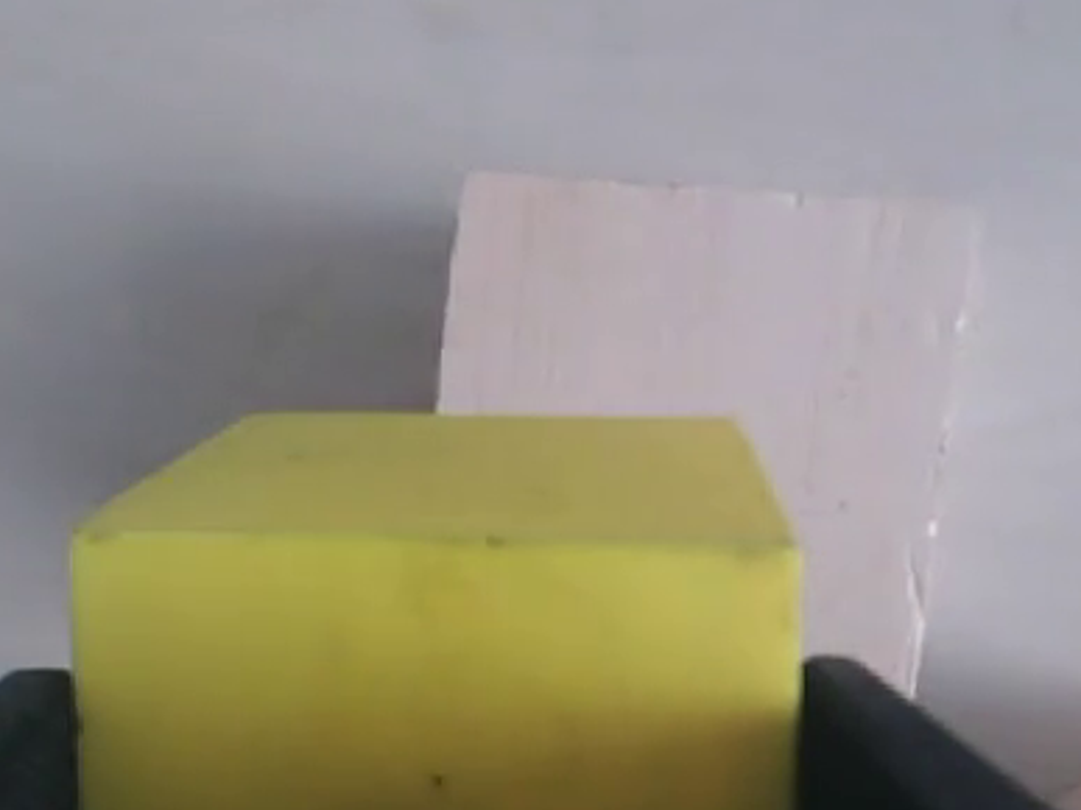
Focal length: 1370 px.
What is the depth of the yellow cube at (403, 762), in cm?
10.2
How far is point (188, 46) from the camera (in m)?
0.34
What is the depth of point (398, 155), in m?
0.32
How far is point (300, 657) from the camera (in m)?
0.10
